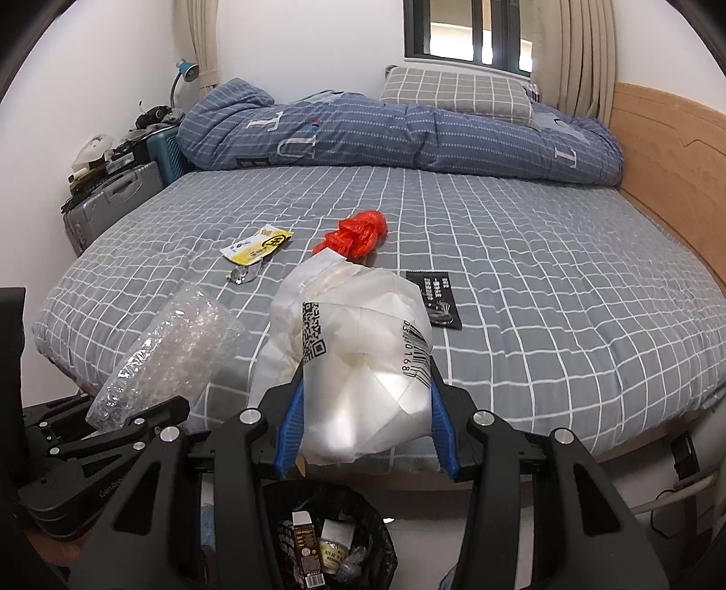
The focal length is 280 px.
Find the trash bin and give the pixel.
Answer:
(331,536)

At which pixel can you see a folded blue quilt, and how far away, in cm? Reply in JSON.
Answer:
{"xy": [399, 132], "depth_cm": 76.1}

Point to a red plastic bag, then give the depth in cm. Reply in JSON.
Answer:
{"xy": [358, 234], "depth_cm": 37.7}

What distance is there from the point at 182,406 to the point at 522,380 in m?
0.294

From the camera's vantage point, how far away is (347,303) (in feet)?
0.372

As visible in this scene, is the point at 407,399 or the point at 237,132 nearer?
the point at 407,399

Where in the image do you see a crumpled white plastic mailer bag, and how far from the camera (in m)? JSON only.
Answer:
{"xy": [358, 359], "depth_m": 0.094}

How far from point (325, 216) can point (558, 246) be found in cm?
46.5

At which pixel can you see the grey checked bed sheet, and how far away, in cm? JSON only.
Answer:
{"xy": [544, 282], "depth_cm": 36.8}

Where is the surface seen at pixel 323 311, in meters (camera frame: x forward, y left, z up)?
(0.104, 0.017, -0.006)

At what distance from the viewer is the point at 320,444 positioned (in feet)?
0.298

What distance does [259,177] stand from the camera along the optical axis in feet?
2.699

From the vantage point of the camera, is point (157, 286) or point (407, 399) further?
point (157, 286)

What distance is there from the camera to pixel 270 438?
0.068m

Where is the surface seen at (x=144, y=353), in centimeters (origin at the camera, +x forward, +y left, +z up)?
(14.0, 15.1, -3.9)

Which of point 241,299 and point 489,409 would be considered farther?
point 241,299

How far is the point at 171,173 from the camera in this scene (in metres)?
0.906

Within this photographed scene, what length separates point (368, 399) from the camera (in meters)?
0.090

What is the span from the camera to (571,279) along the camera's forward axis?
1.226ft

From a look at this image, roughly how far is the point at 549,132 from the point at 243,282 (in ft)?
3.550

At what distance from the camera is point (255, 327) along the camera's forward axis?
11.76 inches

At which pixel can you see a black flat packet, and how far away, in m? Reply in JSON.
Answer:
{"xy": [435, 300], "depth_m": 0.333}

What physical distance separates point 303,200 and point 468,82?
87.5 cm
